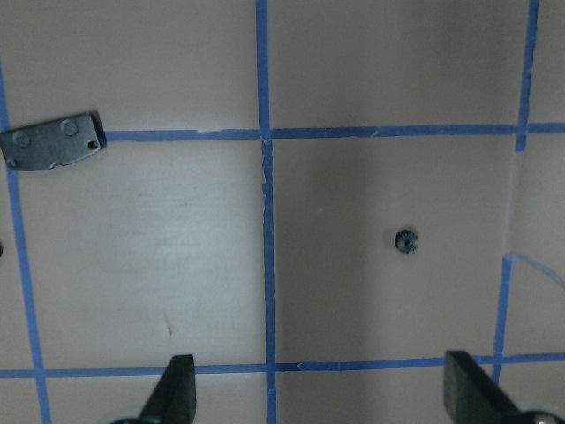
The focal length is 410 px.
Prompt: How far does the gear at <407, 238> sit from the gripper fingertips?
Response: approx 267 millimetres

